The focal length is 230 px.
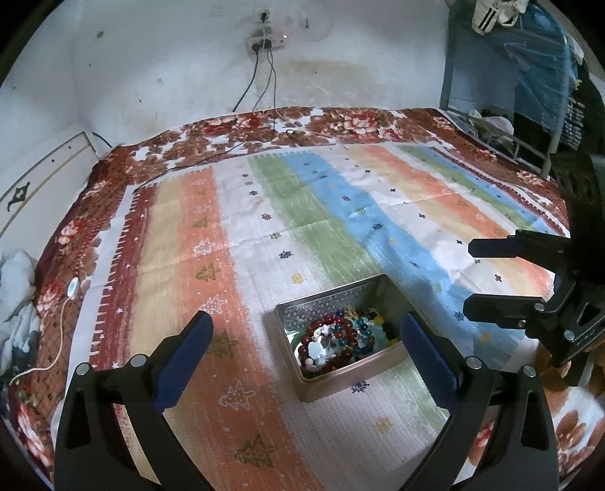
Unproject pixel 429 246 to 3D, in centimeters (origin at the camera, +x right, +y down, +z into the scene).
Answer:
(23.8, -0.6, 40.4)

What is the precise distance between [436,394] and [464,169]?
3.339 ft

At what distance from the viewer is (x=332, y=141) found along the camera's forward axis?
870 millimetres

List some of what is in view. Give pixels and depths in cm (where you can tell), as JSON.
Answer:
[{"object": "floral blanket", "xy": [339, 121], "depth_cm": 97.0}, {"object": "wall socket", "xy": [267, 40]}, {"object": "open metal tin", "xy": [333, 296], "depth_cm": 26.7}, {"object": "striped cloth", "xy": [287, 212], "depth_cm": 48.5}]

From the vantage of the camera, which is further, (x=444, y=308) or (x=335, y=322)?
(x=444, y=308)

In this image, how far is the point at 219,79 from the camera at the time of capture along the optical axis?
2.676 ft

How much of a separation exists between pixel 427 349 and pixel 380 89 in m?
1.43

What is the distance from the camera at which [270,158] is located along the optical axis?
0.71 metres

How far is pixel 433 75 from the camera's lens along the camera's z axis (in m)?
1.04

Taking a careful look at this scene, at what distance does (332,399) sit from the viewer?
0.706 ft

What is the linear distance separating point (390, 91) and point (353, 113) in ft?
1.24

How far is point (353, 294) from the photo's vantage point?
27.8cm

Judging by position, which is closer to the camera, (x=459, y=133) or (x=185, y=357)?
(x=185, y=357)

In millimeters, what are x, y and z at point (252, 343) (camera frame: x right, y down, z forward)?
(-65, 115, 262)

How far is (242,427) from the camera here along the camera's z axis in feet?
0.60

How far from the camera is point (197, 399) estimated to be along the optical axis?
7.86 inches

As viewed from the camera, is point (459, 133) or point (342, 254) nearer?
point (342, 254)

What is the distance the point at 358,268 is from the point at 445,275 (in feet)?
0.52
